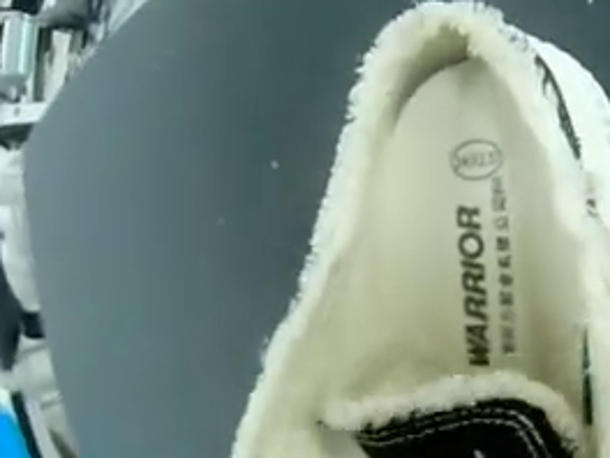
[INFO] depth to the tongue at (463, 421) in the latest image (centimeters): 10.0
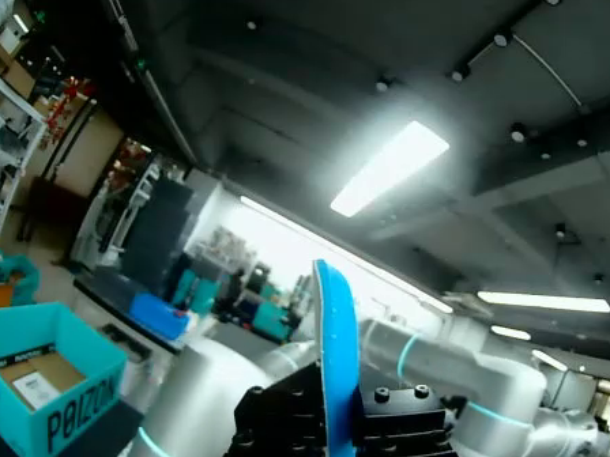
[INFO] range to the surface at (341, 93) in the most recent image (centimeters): 245.9
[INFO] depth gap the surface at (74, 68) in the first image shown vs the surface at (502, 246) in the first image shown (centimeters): 194.1
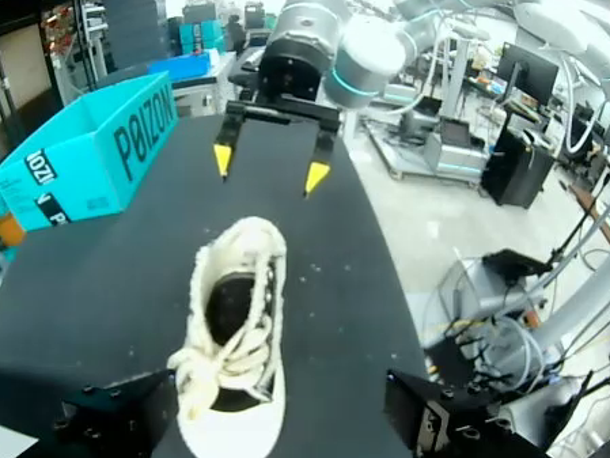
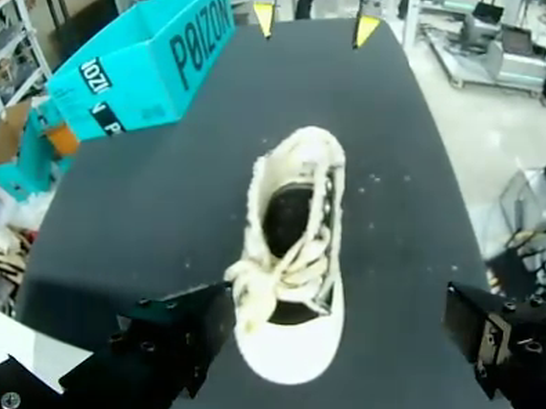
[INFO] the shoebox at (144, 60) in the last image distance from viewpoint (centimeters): 36.8
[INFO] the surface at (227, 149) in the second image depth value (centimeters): 470.5
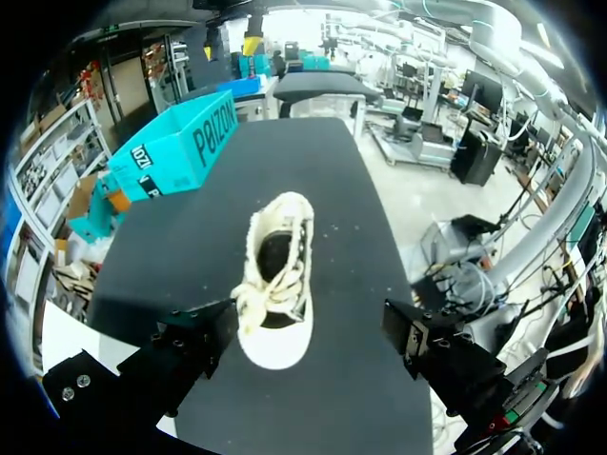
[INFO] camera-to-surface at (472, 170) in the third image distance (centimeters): 189.6
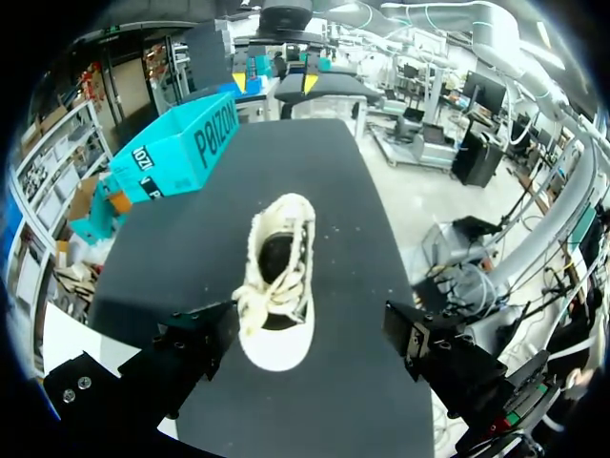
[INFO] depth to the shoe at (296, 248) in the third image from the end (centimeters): 21.4
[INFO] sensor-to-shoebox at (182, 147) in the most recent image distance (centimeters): 33.3
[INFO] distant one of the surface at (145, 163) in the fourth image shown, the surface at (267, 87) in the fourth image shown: surface at (267, 87) in the fourth image shown
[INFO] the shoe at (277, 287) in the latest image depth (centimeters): 20.5
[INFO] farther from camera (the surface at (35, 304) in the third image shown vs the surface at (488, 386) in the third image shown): surface at (488, 386) in the third image shown
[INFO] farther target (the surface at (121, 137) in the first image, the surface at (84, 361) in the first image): surface at (84, 361) in the first image
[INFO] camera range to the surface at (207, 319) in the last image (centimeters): 7.2
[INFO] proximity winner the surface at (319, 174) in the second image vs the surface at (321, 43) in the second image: surface at (321, 43) in the second image
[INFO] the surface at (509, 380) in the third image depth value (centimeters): 76.7
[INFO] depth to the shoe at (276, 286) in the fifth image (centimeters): 20.4
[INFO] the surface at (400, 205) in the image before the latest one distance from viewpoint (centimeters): 145.1
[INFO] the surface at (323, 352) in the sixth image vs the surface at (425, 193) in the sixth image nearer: surface at (323, 352) in the sixth image
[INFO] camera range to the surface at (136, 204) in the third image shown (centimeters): 42.6
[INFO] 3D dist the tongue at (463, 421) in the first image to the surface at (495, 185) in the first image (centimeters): 6.6
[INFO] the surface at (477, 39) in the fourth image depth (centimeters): 154.5
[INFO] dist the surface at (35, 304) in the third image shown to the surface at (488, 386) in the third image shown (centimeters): 128.3
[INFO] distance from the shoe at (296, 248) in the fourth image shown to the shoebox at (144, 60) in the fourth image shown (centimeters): 35.8
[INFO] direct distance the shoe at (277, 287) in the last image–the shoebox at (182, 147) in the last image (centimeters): 35.8
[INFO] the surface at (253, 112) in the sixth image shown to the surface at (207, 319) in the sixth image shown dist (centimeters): 147.7
